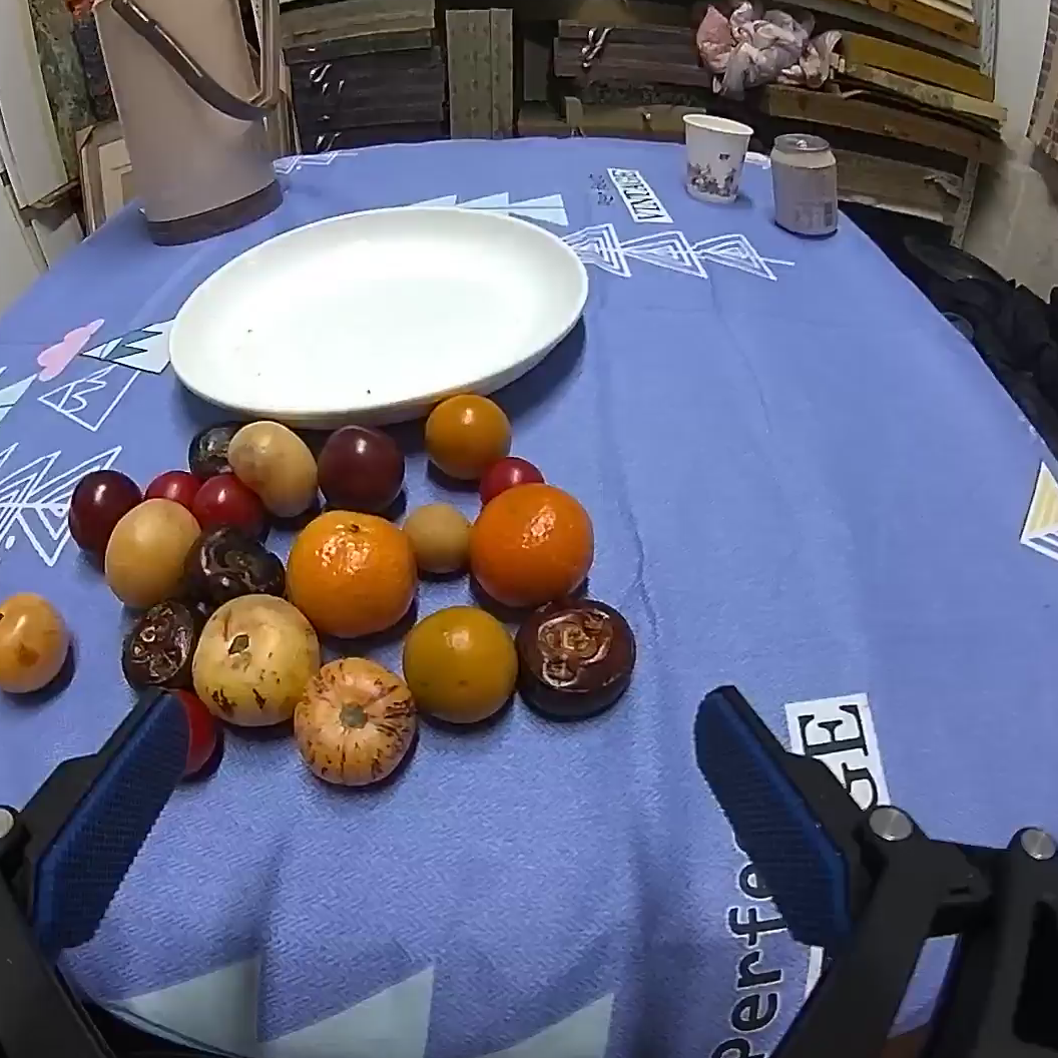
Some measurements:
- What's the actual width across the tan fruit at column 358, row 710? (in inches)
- 1.4 in
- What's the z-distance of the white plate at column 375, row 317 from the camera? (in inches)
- 14.8 in
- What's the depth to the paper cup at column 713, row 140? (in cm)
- 46.6 cm
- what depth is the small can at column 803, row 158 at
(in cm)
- 40.5 cm
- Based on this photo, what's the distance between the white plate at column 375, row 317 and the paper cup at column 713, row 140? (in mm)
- 396 mm
